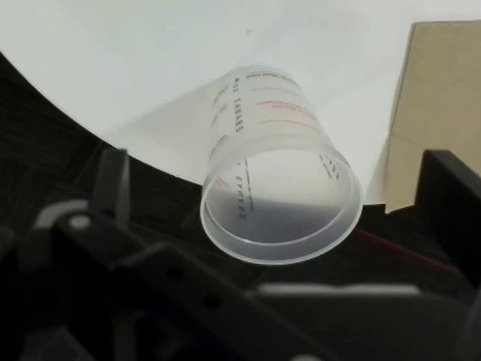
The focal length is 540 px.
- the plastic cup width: 0.082 m.
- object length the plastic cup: 0.118 m.
